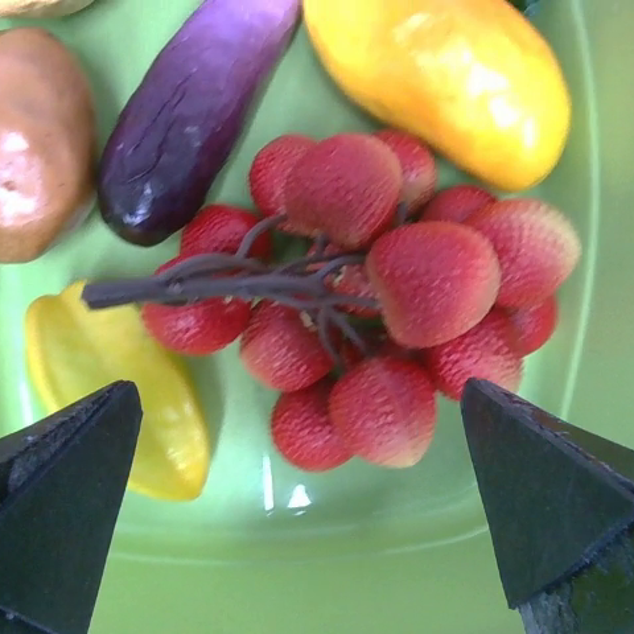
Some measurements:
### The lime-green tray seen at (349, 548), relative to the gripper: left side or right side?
Right.

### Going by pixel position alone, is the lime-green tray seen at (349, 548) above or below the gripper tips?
Below.

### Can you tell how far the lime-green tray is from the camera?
About 25.6 cm.

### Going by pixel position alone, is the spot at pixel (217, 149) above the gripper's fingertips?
Yes.

